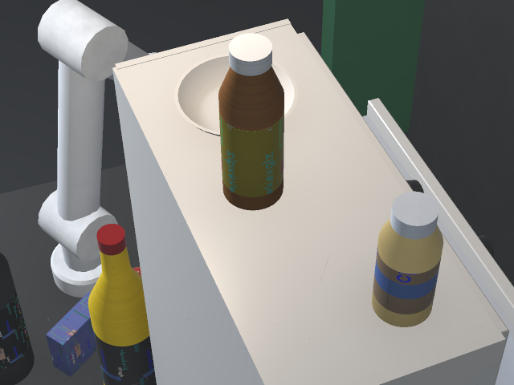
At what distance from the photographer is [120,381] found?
1301 millimetres

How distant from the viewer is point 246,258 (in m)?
0.807

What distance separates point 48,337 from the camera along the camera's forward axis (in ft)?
4.449

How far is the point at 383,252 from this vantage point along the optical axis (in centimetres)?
72.2

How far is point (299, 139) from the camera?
2.926 ft

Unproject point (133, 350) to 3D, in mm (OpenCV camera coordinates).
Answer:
(-141, 181, 1256)

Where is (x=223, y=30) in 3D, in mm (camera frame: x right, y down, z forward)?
(-95, -463, 3147)

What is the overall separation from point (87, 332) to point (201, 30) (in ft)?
6.169

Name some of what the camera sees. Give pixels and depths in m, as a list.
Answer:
- bottle [120, 314]: 1.214 m

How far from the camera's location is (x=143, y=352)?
1267 millimetres

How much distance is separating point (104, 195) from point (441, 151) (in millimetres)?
524

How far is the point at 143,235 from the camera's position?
1.067m

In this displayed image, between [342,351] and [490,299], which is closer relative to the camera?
[342,351]

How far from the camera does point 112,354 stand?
49.67 inches

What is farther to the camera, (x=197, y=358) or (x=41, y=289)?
(x=41, y=289)

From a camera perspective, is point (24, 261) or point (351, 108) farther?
point (24, 261)

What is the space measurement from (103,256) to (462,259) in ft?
1.299

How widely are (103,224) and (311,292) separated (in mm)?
671
